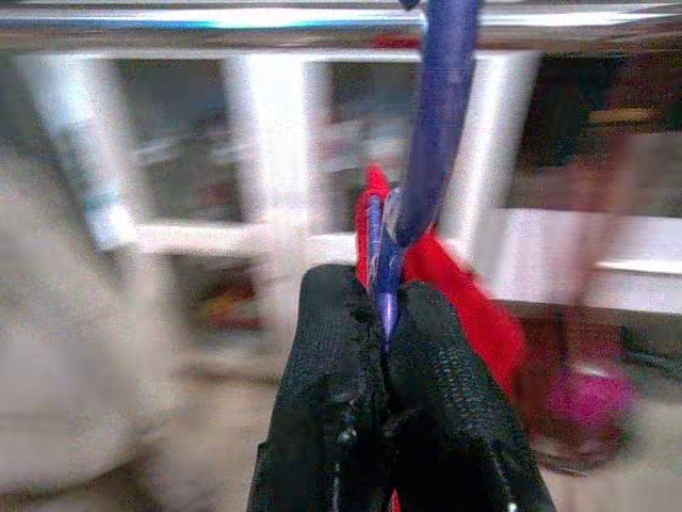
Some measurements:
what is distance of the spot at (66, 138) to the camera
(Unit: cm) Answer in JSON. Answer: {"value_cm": 82.0}
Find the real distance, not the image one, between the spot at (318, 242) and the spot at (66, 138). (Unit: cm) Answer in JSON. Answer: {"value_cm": 51.9}
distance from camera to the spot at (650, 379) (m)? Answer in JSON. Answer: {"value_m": 0.972}
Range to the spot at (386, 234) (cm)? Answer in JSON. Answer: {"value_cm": 7.7}
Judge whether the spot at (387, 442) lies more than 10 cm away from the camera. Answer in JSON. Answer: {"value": false}
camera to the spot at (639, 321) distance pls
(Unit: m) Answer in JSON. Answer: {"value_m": 0.828}
